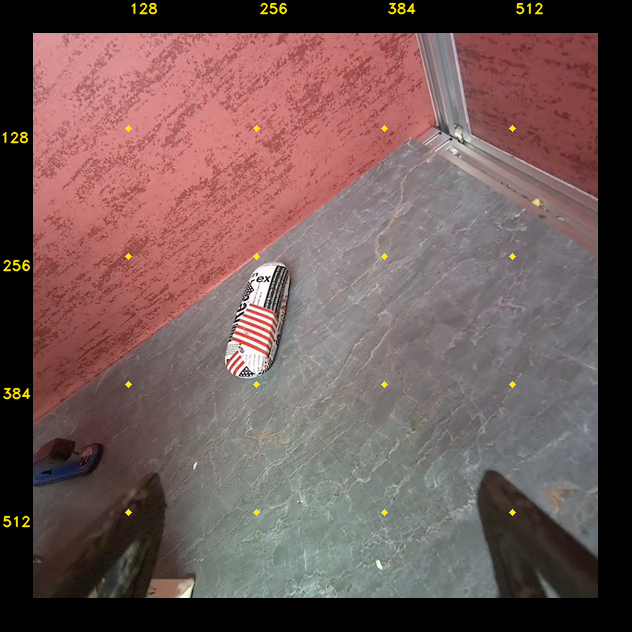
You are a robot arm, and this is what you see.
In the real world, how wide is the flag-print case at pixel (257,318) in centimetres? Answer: 6.4
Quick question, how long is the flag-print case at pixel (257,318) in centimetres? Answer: 15.6
